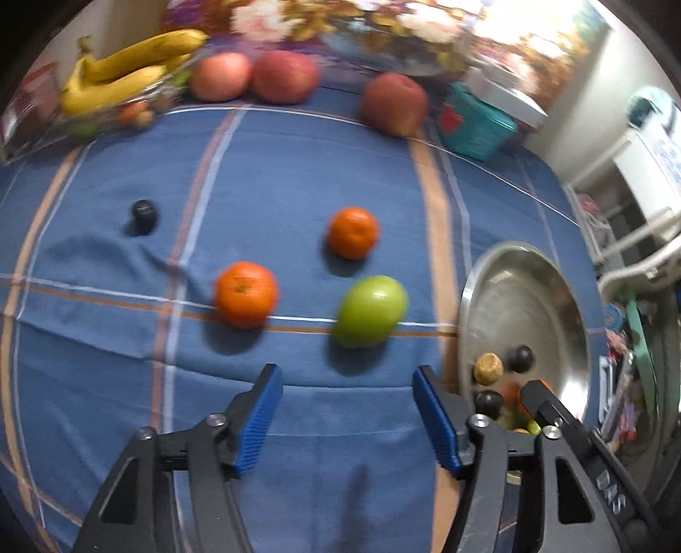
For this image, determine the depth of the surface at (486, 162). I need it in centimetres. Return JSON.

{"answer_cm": 30.2}

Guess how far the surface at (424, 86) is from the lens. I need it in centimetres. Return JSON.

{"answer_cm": 26.0}

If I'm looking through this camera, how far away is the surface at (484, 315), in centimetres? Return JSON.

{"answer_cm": 21.4}

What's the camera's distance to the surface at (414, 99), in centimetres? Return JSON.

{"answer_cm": 21.0}

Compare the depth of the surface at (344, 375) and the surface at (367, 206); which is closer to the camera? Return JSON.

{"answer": "surface at (344, 375)"}

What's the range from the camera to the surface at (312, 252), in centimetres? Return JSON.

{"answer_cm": 18.6}

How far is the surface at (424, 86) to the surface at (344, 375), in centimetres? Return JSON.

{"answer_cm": 37.4}

